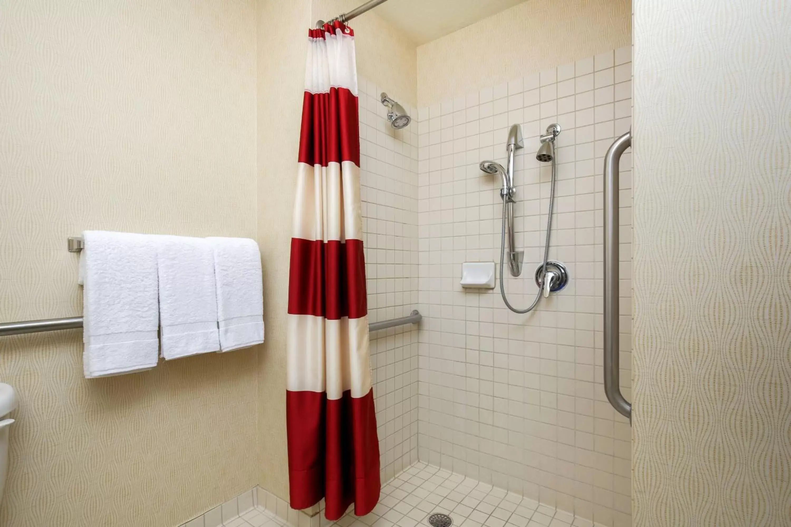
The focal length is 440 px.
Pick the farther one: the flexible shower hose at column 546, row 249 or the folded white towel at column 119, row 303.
That's the flexible shower hose.

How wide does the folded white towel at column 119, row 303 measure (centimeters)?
About 25 cm across.

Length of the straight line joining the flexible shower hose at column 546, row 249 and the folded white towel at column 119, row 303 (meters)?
Around 1.72 m.

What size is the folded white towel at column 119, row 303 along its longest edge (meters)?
I make the folded white towel at column 119, row 303 about 0.47 m.

